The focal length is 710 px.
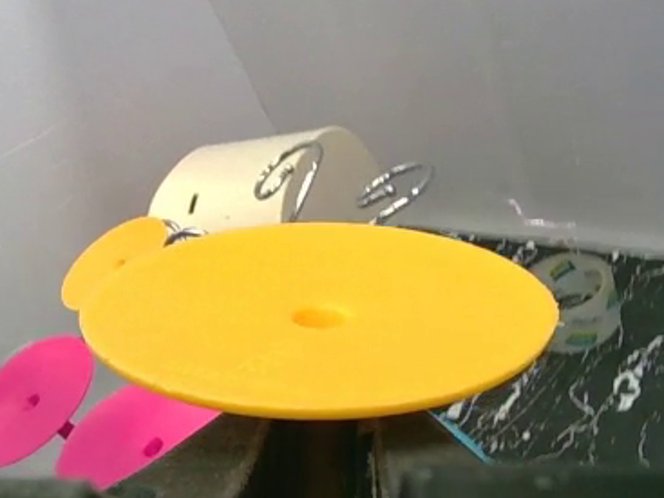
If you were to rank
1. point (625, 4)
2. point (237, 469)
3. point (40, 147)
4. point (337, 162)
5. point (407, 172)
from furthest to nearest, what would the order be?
point (407, 172)
point (40, 147)
point (337, 162)
point (625, 4)
point (237, 469)

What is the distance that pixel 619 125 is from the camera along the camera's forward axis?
2.317 feet

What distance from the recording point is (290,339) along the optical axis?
100 mm

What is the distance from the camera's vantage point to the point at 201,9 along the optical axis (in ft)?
3.151

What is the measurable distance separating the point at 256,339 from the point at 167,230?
1.134 ft

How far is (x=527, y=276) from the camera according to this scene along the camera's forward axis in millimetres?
121

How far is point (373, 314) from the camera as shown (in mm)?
108

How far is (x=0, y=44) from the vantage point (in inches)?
31.20

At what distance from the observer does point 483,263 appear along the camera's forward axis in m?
0.127

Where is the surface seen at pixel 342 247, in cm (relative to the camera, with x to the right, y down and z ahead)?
(0.2, 0.0, 13.7)

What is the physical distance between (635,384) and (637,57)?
301mm

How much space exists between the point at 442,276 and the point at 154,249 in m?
0.330

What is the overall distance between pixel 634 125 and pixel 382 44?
11.97 inches

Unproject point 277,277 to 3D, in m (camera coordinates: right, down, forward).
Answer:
(-0.009, 0.005, 0.123)

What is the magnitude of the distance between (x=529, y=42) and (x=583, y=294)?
0.262 metres

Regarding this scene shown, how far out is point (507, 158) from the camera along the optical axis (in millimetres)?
828

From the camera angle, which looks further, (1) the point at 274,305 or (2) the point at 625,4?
(2) the point at 625,4

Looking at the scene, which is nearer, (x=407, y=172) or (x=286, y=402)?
(x=286, y=402)

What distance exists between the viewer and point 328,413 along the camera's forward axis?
82 millimetres

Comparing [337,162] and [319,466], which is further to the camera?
[337,162]

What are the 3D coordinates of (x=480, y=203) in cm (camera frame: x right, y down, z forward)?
(18.9, -5.7, 90.2)

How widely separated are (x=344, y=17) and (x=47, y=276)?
464 millimetres

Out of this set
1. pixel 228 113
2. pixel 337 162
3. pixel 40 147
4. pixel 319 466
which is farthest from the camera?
pixel 228 113
